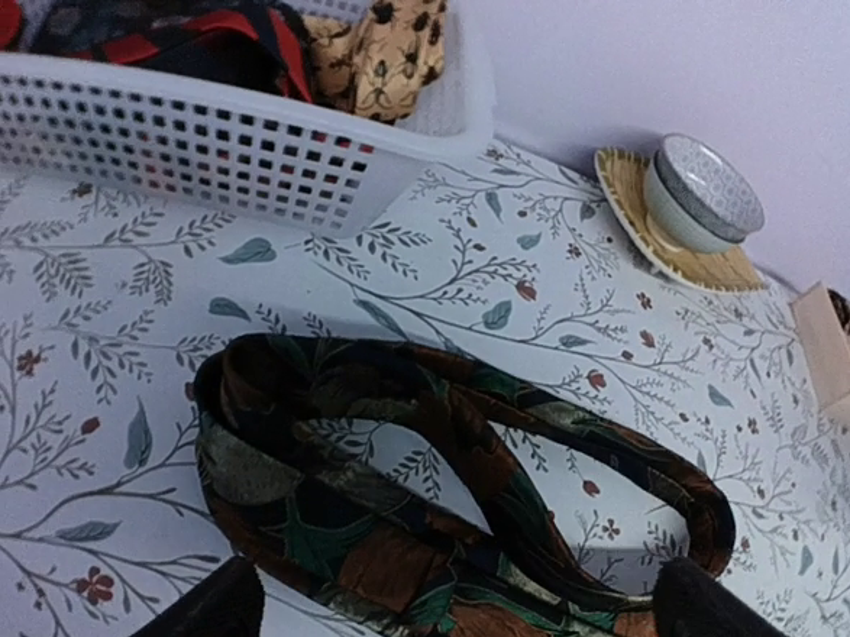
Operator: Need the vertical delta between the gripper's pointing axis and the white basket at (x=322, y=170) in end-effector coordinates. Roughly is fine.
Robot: Up by 7 cm.
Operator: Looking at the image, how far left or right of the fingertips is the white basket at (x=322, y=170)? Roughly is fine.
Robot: Left by 6 cm.
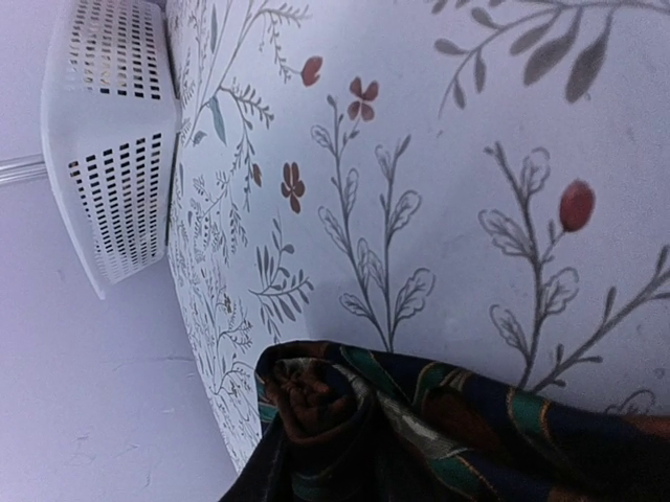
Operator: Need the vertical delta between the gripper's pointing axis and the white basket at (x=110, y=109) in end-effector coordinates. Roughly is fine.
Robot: Up by 9 cm.
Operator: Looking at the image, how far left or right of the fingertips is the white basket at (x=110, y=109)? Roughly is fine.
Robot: Left by 16 cm.
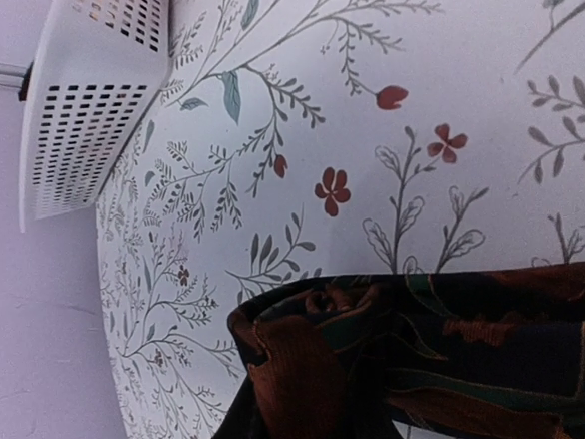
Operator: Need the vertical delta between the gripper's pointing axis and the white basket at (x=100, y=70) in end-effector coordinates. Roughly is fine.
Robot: Up by 8 cm.
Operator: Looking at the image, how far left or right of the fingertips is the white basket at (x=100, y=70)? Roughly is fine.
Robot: Left by 14 cm.
